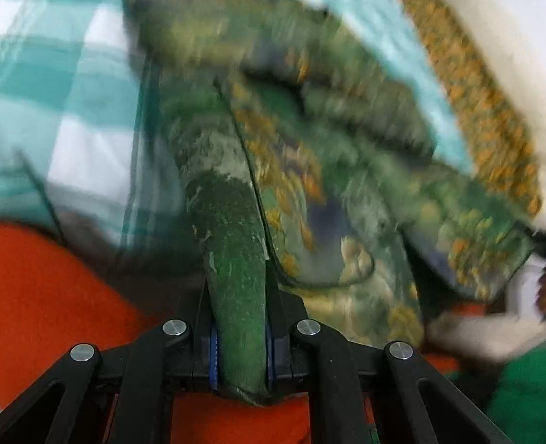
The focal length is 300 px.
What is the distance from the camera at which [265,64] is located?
0.621 ft

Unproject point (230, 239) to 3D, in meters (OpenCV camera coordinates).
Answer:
(-0.014, 0.006, 0.099)

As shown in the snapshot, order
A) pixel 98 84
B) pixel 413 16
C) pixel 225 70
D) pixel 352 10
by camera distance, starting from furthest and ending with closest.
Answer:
pixel 413 16
pixel 352 10
pixel 98 84
pixel 225 70

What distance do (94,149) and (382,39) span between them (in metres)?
0.849

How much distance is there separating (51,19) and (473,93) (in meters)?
1.383

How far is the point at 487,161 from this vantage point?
0.912 metres

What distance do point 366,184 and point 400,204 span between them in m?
0.041

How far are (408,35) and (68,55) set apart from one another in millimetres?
1157

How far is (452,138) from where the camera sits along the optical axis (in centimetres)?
82.2

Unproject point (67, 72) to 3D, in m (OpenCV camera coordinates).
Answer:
(-0.195, -0.142, 0.214)

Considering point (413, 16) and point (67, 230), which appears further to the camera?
point (413, 16)

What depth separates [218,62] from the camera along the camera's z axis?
172mm

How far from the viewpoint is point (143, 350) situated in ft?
0.215

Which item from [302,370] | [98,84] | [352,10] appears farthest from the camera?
[352,10]

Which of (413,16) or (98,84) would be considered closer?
(98,84)

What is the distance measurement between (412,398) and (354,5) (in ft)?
3.142

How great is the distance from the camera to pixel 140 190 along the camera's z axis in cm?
24.0

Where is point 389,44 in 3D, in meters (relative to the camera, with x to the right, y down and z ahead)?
(0.374, -0.524, 0.756)

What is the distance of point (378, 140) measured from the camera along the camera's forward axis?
0.243 metres

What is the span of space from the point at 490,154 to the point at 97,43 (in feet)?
4.100

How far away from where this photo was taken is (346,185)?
202 millimetres

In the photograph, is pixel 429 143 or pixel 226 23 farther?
pixel 429 143

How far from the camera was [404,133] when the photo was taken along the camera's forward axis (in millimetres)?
262
